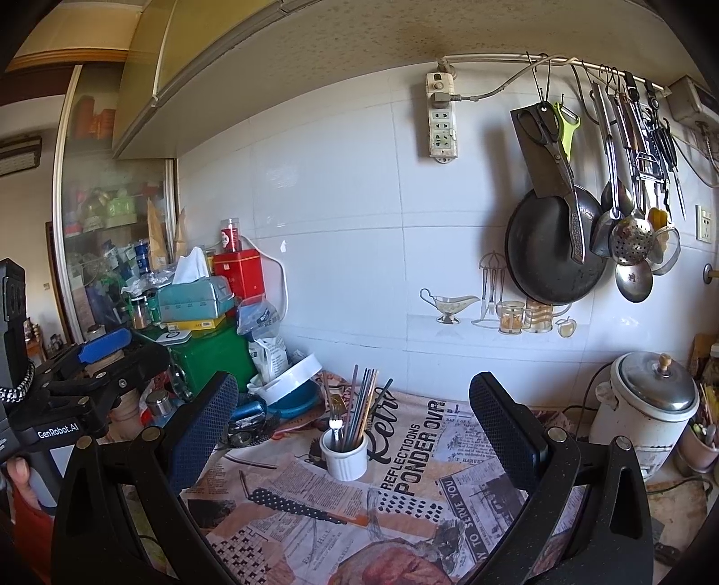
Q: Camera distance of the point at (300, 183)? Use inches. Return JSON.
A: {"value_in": 26.2}
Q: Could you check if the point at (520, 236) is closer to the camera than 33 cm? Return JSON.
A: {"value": false}
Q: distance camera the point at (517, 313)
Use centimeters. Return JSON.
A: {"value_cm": 51.9}
